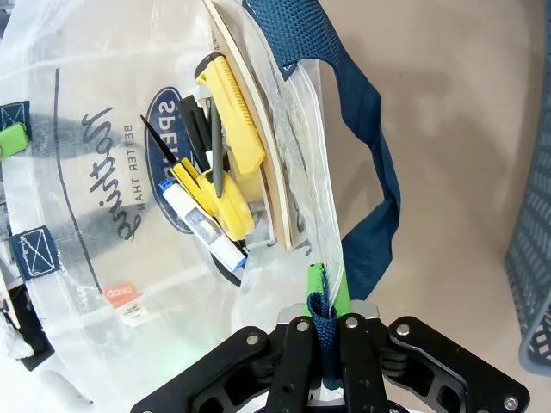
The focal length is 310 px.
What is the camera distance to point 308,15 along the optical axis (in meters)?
0.10

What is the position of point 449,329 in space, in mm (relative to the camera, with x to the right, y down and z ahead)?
(184, 116, 273)

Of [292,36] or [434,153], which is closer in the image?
[292,36]

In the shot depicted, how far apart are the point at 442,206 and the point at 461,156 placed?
0.05m

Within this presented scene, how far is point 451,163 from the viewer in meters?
0.25

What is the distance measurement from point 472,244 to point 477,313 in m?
0.07

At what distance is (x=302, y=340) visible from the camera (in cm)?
9.6

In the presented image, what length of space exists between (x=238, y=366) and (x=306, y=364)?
2.2 centimetres

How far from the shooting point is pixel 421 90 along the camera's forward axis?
0.25 m

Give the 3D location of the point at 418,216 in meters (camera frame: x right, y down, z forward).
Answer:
(0.138, 0.000, 0.271)

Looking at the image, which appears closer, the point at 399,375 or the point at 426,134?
the point at 399,375

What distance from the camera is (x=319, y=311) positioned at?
0.12 m

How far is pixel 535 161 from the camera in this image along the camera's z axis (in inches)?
7.88

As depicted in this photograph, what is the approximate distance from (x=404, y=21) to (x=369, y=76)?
0.07 meters

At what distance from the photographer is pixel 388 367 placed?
9.8cm

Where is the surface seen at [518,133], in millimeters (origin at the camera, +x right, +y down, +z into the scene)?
(220, -73, 210)

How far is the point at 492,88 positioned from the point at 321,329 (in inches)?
10.23

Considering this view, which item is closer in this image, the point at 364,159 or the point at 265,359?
the point at 265,359

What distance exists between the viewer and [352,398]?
68mm

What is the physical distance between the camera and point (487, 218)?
0.24m

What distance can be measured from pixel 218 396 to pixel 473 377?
0.255 ft
